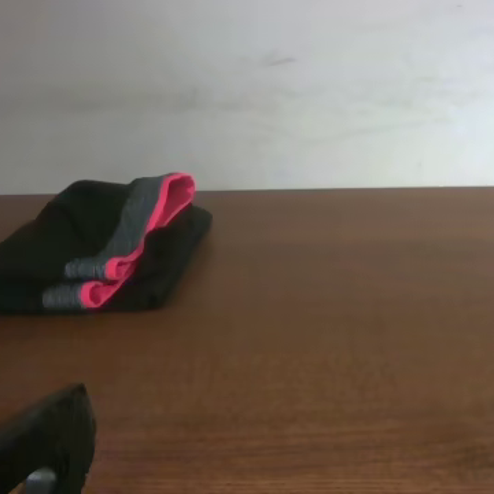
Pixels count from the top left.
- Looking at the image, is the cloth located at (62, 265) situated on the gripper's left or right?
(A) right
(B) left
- B
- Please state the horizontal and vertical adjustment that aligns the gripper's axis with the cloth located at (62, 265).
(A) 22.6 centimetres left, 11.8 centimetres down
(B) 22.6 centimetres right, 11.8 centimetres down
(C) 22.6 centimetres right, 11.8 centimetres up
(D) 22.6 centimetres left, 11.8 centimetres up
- A
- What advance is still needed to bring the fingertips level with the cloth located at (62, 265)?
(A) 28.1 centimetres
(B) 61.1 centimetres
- A
